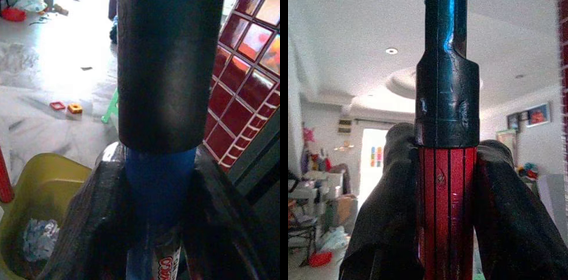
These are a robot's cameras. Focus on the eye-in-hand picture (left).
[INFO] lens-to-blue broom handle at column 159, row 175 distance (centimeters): 6.4
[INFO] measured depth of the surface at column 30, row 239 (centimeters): 51.8
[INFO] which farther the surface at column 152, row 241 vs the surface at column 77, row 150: surface at column 77, row 150
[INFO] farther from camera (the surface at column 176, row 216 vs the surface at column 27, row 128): surface at column 27, row 128
